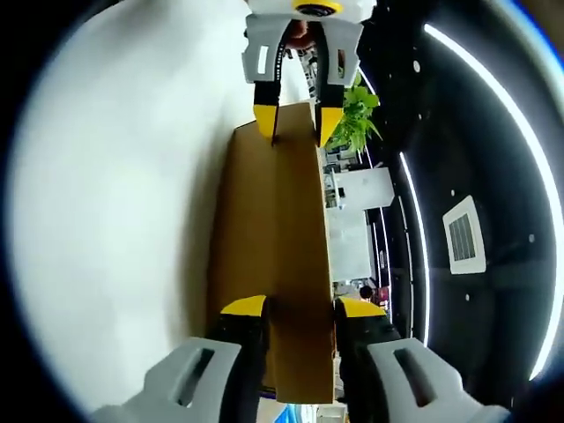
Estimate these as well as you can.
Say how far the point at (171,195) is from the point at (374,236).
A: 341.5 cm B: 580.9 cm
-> B
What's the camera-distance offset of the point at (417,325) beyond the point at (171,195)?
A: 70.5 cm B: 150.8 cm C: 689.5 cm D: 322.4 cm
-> D
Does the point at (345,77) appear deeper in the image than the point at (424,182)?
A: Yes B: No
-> B
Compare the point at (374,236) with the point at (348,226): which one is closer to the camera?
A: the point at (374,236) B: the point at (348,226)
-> B
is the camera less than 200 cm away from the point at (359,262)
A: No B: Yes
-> B
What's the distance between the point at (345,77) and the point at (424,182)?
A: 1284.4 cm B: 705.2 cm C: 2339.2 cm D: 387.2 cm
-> D
